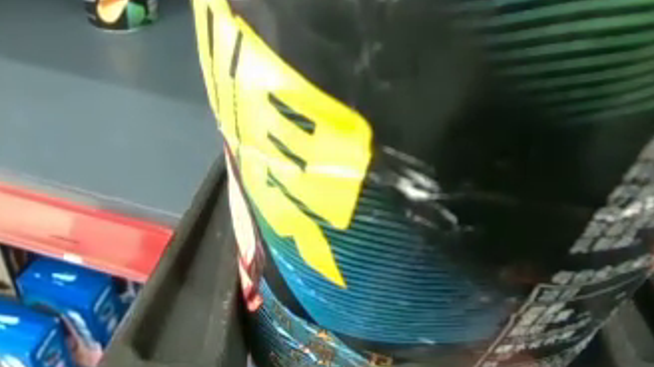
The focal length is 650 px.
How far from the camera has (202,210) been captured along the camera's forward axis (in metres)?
0.10

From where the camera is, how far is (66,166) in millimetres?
474

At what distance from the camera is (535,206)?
0.175ft

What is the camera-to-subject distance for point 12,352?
26.00 inches

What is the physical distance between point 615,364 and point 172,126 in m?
0.46

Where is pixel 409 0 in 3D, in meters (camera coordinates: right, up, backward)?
(0.005, 0.012, -0.042)

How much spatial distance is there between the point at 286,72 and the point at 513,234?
24 mm

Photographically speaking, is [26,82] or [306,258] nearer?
[306,258]

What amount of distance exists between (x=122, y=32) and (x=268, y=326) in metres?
0.56

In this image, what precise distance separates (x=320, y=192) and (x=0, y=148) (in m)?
0.49

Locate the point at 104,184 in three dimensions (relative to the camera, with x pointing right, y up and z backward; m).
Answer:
(-0.156, -0.001, -0.462)

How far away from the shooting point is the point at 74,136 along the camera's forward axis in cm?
49.6

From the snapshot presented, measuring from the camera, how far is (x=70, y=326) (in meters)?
0.71

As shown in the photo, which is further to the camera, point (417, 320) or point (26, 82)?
point (26, 82)

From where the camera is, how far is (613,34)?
0.04 metres

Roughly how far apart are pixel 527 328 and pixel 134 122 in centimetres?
47.2

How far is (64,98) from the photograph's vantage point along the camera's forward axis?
0.53m

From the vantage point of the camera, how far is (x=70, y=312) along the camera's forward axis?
0.71 m

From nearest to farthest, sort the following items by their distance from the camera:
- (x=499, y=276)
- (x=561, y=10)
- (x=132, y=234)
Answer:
(x=561, y=10) → (x=499, y=276) → (x=132, y=234)

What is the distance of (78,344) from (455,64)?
76.4 centimetres

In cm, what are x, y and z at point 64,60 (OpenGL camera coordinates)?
(-22.3, 10.5, -56.1)

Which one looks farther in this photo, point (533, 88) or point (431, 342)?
point (431, 342)

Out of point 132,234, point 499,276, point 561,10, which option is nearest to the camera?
point 561,10
